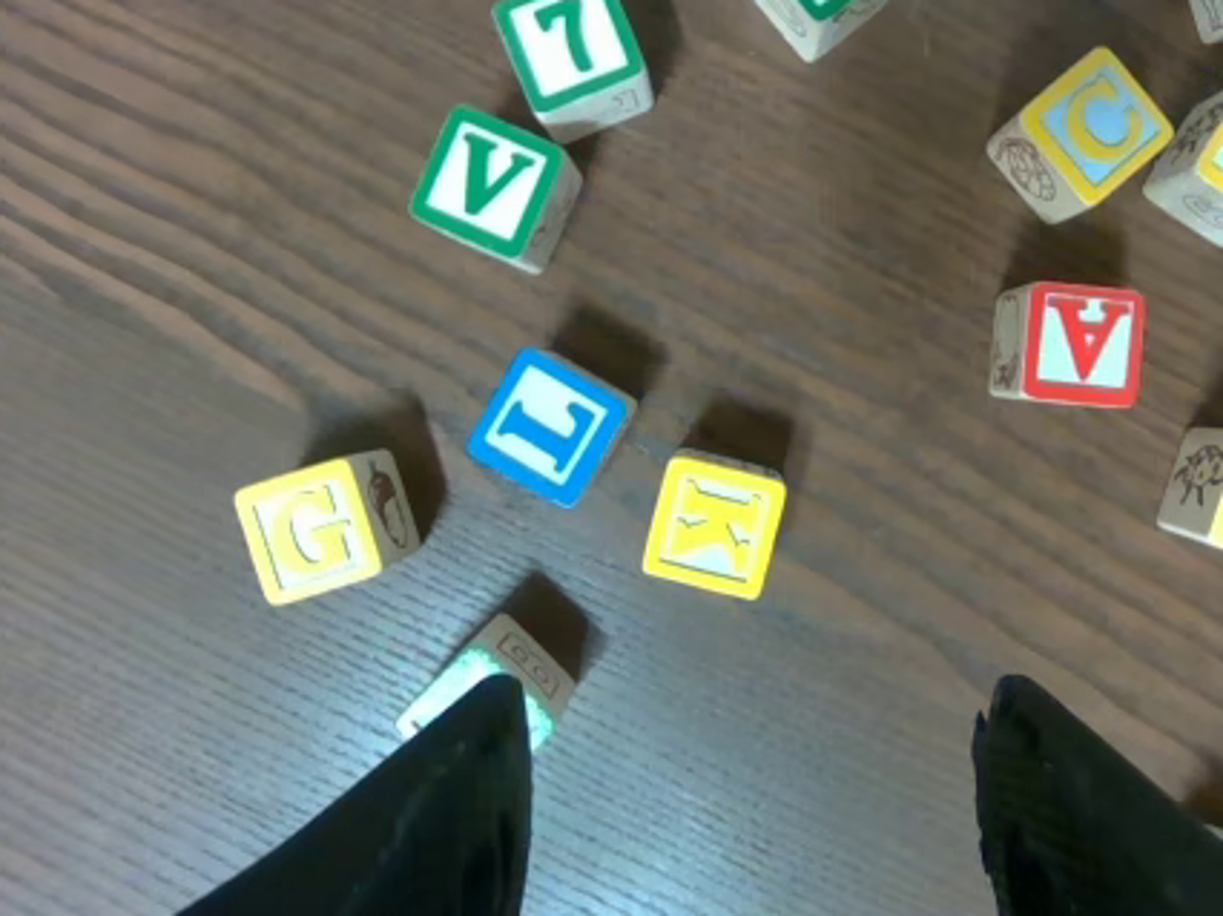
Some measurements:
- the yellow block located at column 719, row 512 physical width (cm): 3.0
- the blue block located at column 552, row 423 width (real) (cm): 3.1
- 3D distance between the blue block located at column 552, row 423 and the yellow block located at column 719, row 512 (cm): 4.6
